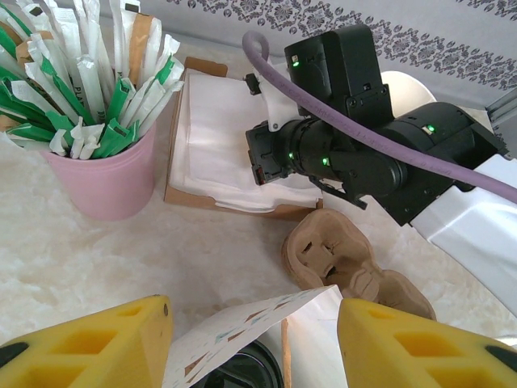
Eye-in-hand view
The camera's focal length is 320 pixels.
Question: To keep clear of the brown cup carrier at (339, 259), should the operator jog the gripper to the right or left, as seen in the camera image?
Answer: left

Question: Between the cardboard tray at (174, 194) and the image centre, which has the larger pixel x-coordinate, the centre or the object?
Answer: the centre

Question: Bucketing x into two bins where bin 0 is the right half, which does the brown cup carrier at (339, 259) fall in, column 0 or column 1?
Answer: column 0

